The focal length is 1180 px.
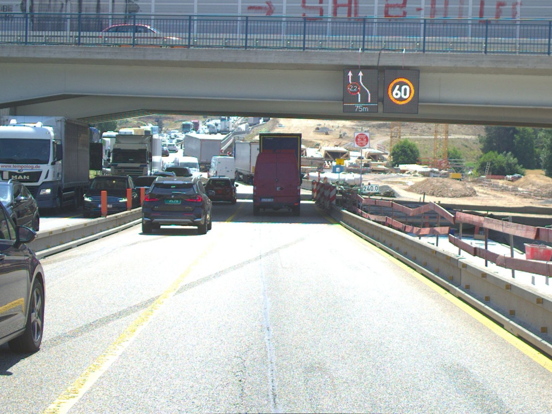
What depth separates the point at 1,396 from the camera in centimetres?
838

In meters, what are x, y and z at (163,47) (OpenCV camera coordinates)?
(-4.93, -6.95, 51.79)

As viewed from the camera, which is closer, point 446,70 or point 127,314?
point 127,314

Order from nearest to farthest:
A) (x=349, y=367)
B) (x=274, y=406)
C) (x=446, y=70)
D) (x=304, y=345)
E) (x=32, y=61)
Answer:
(x=274, y=406)
(x=349, y=367)
(x=304, y=345)
(x=446, y=70)
(x=32, y=61)

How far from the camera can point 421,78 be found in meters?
44.5

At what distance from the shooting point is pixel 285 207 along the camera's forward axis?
49084mm

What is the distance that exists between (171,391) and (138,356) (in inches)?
66.2

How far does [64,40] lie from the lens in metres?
51.2

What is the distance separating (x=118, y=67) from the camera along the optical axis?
161 ft

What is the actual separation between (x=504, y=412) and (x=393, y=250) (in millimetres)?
18852

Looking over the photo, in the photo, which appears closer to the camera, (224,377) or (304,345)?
(224,377)

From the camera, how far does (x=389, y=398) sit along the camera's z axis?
8.50 meters

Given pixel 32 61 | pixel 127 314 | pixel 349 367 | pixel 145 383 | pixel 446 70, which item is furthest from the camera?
pixel 32 61

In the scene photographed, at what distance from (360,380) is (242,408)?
1.36 meters

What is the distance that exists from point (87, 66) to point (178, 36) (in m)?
4.01

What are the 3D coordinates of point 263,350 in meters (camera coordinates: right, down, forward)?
(-0.11, 1.30, 10.81)

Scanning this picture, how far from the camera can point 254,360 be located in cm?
1023

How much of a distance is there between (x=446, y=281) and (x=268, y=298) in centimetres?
347

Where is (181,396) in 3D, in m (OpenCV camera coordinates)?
(-0.68, 1.35, 8.48)

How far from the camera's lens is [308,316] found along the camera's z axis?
13414 millimetres

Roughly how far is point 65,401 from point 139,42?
43202 mm

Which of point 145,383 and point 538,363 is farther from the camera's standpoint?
point 538,363

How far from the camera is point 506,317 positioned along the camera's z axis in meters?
12.7
